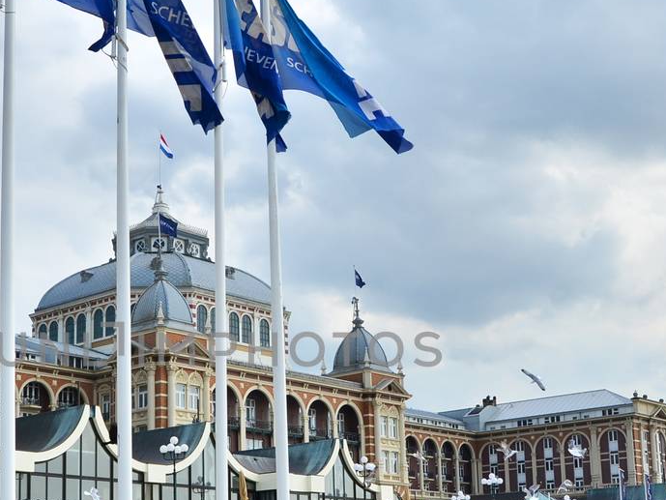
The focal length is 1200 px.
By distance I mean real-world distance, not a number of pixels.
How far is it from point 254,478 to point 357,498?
7428 mm

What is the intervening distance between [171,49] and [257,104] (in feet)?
4.36

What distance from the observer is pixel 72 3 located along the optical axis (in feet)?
37.7

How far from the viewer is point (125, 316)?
10.8m

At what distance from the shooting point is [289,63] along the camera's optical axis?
13.9m

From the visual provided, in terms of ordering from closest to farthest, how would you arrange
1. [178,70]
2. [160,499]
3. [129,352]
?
1. [129,352]
2. [178,70]
3. [160,499]

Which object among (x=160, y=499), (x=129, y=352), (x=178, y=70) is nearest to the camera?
(x=129, y=352)

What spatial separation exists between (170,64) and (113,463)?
45.3 meters

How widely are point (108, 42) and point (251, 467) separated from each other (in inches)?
2099

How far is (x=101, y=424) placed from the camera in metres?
53.3

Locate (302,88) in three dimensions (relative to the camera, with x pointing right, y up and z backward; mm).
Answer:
(-367, 1829, -13903)

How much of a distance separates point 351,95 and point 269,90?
155 centimetres

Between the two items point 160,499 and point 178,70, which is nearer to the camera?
point 178,70

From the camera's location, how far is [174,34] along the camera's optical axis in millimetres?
12485

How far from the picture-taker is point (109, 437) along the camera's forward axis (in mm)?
56605

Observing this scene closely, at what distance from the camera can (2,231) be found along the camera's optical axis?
33.4ft

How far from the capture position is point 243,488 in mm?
61779

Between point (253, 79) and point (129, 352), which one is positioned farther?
point (253, 79)

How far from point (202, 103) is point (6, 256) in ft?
10.7

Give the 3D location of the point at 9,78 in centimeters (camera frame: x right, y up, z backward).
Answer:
(-290, 153, -1068)

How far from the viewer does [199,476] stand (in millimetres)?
59153

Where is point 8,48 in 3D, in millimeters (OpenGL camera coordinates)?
(-2918, 1808, -10745)
